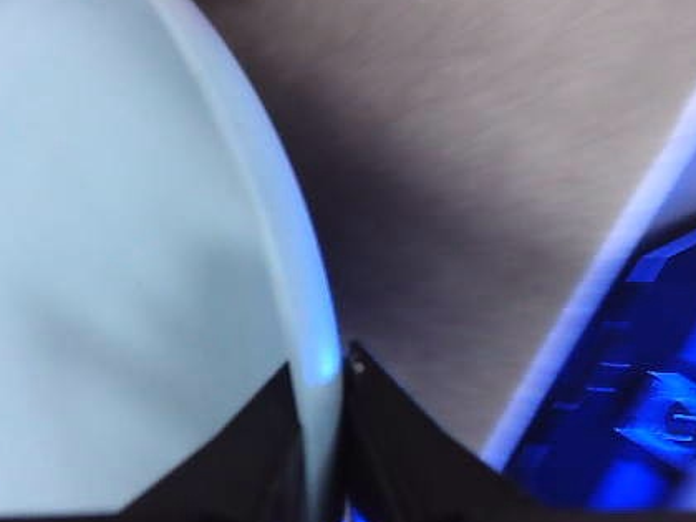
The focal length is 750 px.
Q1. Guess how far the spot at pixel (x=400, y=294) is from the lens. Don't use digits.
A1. nine inches

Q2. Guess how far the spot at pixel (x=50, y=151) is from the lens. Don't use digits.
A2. eight inches

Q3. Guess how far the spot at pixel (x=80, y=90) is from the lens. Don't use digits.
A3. seven inches

